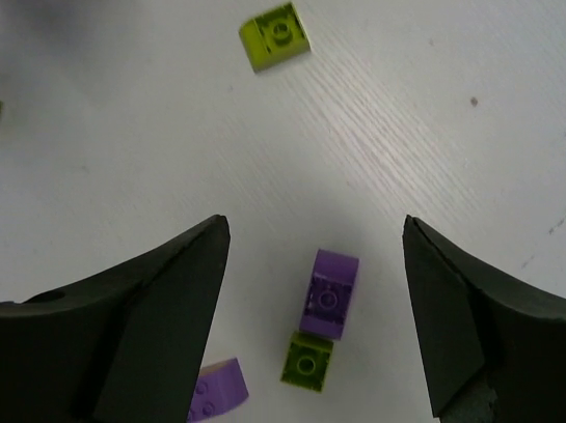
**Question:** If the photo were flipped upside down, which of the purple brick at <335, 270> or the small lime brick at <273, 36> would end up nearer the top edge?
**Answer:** the purple brick

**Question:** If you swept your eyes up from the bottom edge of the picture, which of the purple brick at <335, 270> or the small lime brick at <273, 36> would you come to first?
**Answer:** the purple brick

